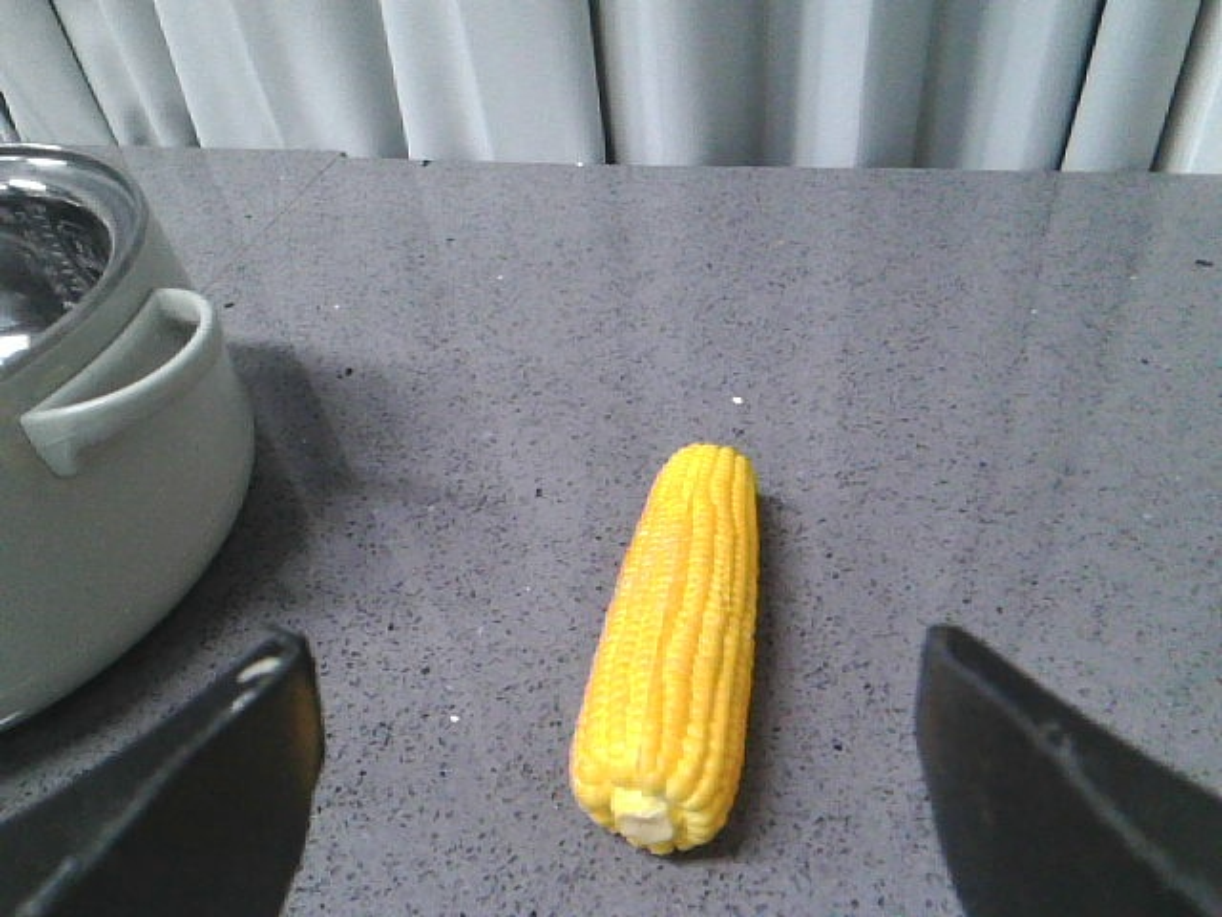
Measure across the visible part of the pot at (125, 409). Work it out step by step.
True span ~ 18.2 cm
Edge pixels: (126, 176), (126, 648)
Span in pixels = 648 - 176 = 472 px
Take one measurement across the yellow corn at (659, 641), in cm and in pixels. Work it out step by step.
True span ~ 4.8 cm
Edge pixels: (605, 628), (751, 665)
Span in pixels = sqrt((751 - 605)**2 + (665 - 628)**2) = 151 px
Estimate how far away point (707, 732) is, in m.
0.271
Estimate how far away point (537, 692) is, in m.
0.336
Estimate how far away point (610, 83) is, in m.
0.640
